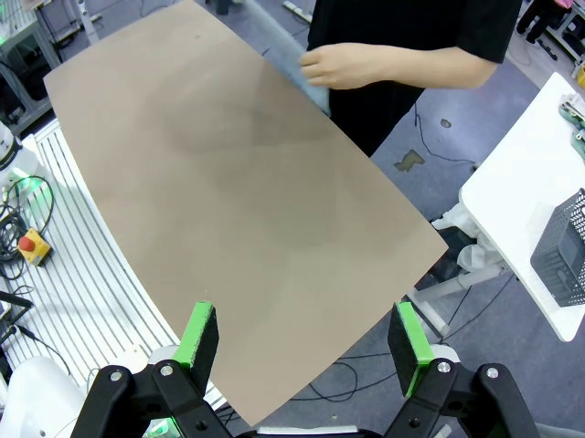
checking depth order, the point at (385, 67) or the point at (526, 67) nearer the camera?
The point at (385, 67)
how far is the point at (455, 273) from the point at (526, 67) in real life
273 centimetres
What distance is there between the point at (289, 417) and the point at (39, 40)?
245 centimetres
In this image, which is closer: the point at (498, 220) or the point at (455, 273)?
The point at (498, 220)
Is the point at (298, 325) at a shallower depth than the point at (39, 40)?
Yep
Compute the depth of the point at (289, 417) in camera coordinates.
137 centimetres
